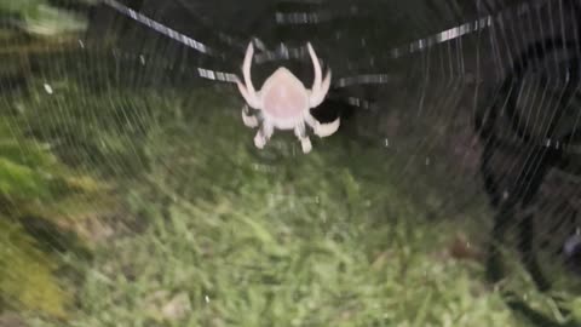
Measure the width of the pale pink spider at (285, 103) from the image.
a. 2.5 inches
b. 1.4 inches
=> b
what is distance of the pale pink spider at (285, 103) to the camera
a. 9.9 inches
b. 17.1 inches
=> b
